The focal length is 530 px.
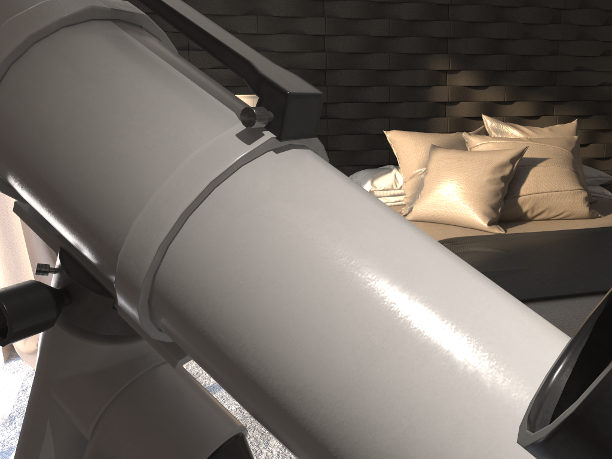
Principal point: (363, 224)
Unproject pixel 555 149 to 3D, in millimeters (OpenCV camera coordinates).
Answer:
(980, -384, 2686)

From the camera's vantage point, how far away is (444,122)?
136 inches

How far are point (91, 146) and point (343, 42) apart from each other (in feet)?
10.5

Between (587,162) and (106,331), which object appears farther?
(587,162)

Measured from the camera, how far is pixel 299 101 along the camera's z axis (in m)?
0.20

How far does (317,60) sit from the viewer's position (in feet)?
10.5

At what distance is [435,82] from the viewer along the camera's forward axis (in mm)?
3403

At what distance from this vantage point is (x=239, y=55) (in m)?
0.20

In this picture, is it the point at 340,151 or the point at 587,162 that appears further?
the point at 587,162

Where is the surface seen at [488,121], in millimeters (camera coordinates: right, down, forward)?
(726, -597, 3058)

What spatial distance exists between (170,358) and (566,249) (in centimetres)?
203

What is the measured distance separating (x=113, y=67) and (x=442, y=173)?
2.39 metres

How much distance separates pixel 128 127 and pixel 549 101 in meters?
3.79

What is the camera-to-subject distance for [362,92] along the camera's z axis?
3.32 metres

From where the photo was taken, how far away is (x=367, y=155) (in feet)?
11.2

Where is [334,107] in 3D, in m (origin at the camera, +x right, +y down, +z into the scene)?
(-0.18, -0.73, 3.31)

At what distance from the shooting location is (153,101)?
0.20 m

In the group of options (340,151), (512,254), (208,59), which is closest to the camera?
(512,254)

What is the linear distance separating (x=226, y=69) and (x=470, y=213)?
1.68m

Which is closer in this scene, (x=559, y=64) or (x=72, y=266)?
(x=72, y=266)

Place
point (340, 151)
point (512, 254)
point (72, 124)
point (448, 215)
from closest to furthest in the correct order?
point (72, 124) → point (512, 254) → point (448, 215) → point (340, 151)

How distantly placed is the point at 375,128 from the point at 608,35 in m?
1.74

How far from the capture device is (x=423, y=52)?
3315mm
